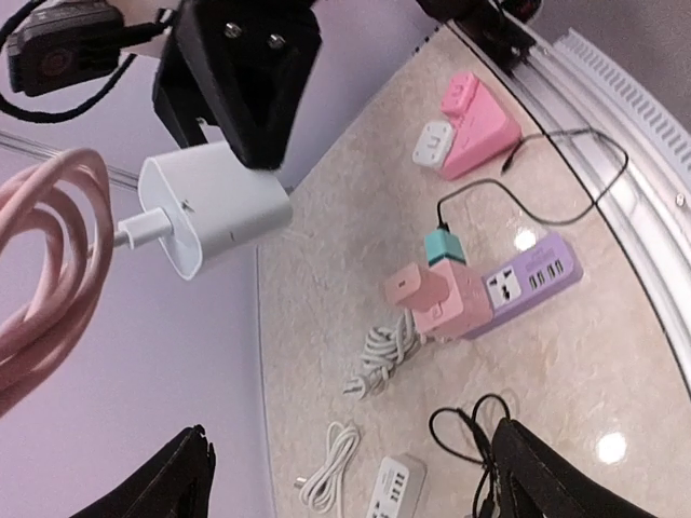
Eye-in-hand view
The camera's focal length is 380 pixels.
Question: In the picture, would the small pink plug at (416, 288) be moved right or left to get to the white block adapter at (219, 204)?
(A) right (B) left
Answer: (B)

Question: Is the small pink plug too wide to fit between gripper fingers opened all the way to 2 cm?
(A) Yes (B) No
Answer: (A)

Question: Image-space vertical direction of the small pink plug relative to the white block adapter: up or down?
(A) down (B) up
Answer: (A)

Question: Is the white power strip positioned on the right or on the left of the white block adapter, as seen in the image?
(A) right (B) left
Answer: (A)

